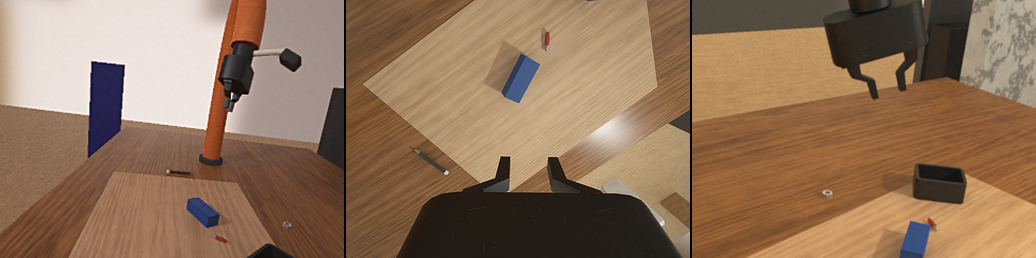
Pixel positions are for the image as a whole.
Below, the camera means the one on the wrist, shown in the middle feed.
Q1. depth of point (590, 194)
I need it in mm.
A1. about 91 mm

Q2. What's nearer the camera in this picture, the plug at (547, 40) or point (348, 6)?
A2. point (348, 6)

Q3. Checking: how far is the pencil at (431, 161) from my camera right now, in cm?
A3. about 40.0 cm

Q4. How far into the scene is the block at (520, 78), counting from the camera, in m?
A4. about 0.353 m

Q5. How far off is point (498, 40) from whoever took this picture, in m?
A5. about 0.338 m

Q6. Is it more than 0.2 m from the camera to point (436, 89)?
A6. yes

